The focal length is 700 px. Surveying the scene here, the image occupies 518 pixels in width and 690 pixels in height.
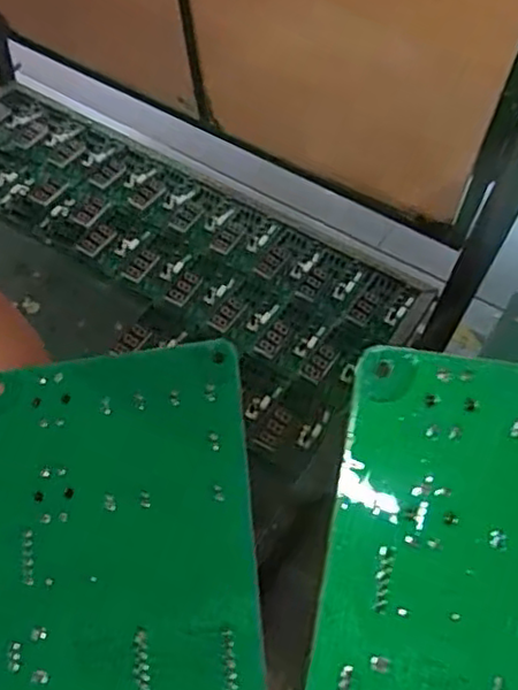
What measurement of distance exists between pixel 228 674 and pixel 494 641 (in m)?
0.064

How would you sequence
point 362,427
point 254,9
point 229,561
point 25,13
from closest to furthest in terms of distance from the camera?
1. point 362,427
2. point 229,561
3. point 254,9
4. point 25,13

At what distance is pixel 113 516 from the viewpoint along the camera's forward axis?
185 mm

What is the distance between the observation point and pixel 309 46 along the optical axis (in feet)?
2.729

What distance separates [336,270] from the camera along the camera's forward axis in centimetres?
107.0

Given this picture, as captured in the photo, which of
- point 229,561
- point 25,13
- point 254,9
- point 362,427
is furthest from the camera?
point 25,13

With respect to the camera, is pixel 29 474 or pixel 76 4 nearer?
pixel 29 474

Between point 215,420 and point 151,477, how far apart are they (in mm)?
23

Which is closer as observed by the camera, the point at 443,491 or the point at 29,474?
the point at 443,491

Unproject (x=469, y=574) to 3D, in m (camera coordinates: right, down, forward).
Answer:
(0.048, 0.052, 0.161)

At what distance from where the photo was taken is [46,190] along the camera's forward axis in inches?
43.98

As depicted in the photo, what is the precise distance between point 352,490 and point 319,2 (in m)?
0.736

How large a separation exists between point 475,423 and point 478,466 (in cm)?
1.0

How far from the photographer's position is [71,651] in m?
0.180

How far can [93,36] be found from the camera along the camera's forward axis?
1.041 m

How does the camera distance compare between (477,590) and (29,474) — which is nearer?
(477,590)

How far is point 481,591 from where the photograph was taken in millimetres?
162

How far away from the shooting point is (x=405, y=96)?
0.810m

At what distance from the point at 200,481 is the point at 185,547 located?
17 mm

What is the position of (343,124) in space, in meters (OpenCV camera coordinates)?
(0.106, -0.277, 0.897)

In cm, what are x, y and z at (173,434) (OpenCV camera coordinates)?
(-2.3, 2.4, 18.7)

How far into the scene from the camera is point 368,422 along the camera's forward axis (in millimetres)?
154
